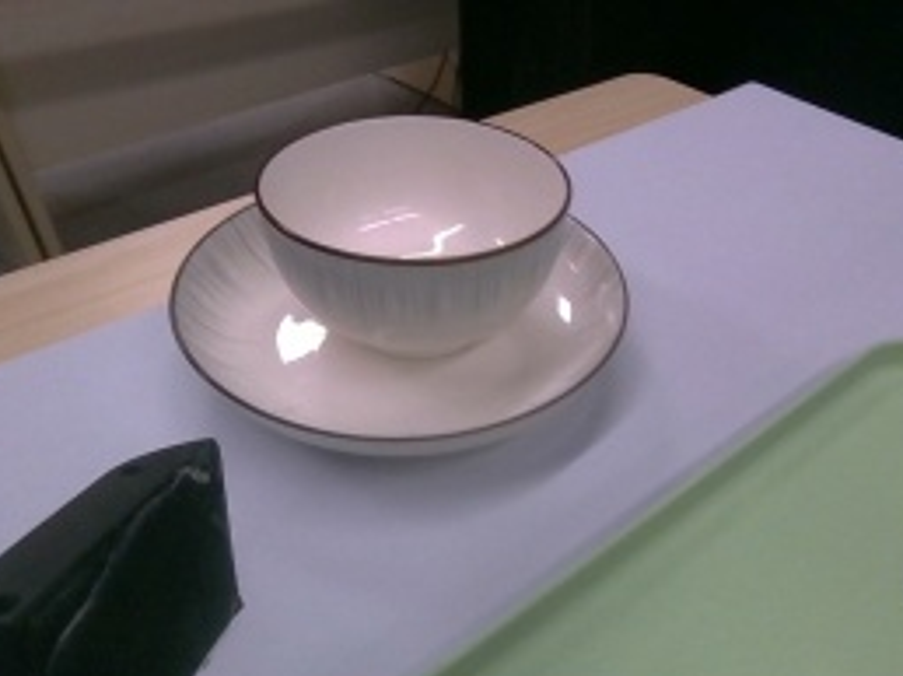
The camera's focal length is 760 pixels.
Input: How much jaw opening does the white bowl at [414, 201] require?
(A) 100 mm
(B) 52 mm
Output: A
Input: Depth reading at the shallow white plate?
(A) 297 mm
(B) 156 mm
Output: A
